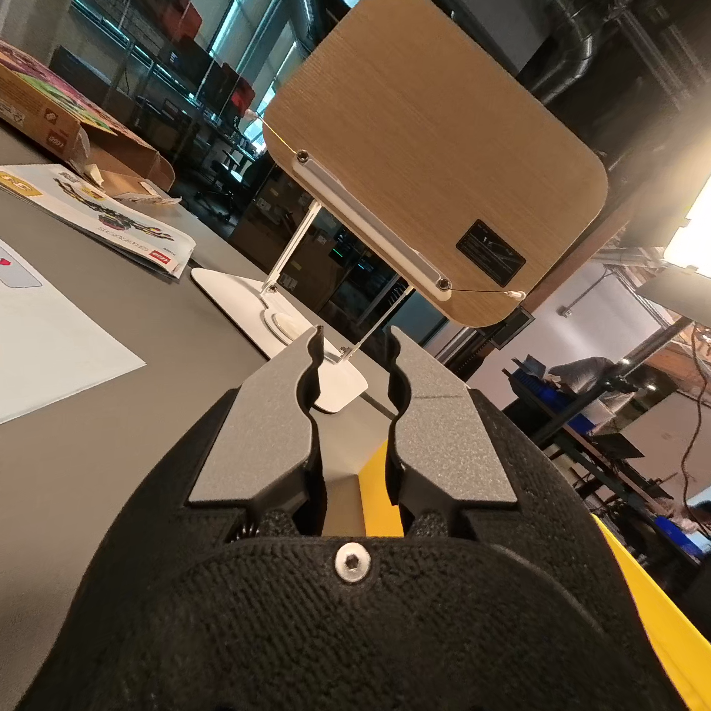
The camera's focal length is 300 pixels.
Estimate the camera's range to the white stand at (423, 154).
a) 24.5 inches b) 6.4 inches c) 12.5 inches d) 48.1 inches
c
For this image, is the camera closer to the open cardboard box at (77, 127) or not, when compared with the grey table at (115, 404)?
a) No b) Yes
a
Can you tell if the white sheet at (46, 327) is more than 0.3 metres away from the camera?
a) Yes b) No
b
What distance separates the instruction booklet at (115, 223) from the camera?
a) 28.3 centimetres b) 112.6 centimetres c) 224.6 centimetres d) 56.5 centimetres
a
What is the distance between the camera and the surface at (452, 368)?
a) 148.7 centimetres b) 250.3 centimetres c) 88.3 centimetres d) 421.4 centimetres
b
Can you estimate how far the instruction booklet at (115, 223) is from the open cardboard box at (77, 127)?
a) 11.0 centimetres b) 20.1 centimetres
a
